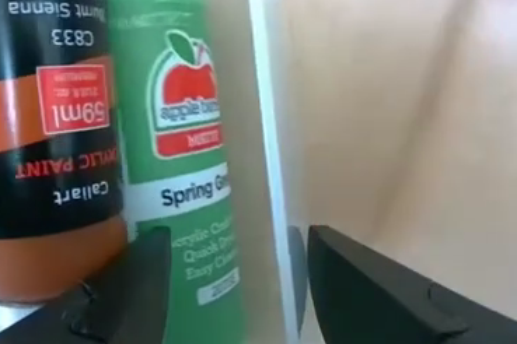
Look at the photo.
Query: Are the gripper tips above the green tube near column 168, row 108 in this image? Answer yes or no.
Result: no
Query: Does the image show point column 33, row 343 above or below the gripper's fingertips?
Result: below
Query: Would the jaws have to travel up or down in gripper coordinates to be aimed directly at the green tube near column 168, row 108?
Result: up
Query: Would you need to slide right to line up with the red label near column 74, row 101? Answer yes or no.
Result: no
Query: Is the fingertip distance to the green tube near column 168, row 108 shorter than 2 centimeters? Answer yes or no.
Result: no
